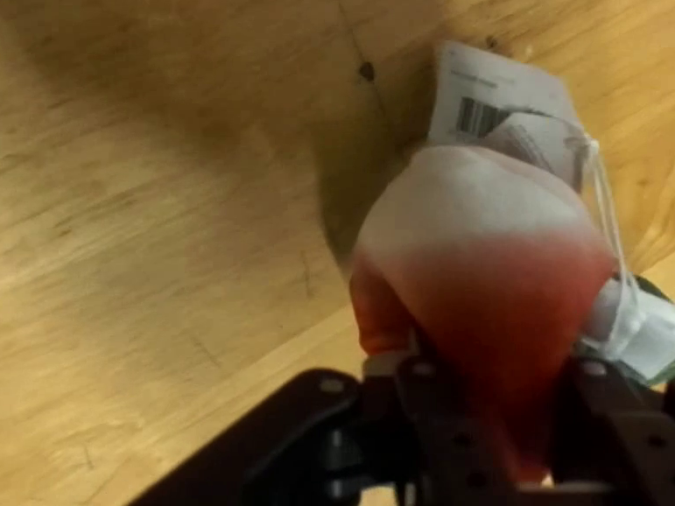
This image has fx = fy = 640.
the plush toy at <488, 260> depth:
5.5 inches
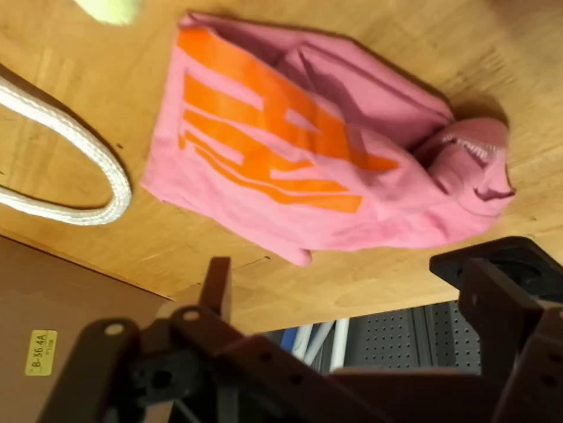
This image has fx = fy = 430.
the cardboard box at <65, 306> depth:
19.7 inches
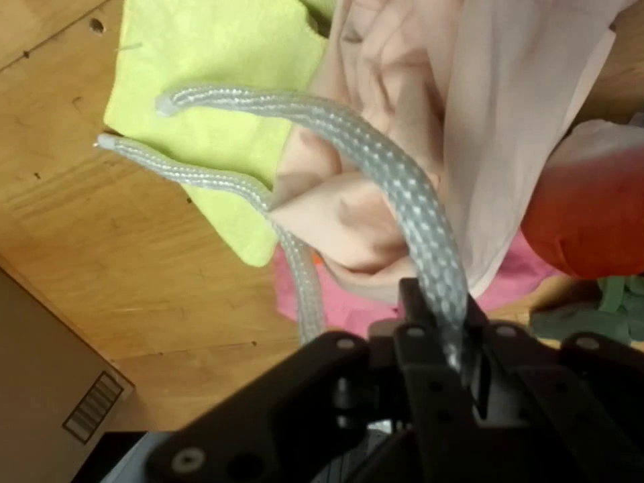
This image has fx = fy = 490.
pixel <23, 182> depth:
17.5 inches
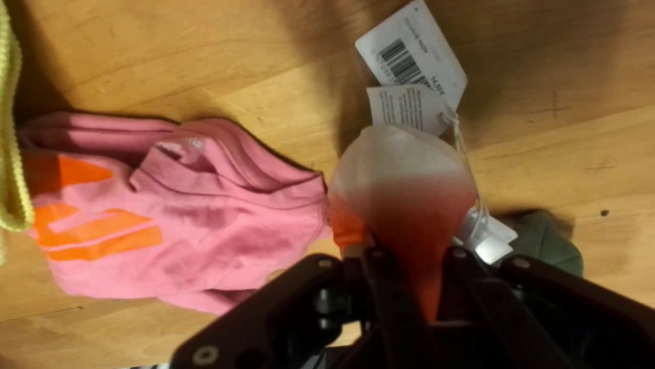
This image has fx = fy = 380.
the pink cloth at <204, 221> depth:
8.1 inches
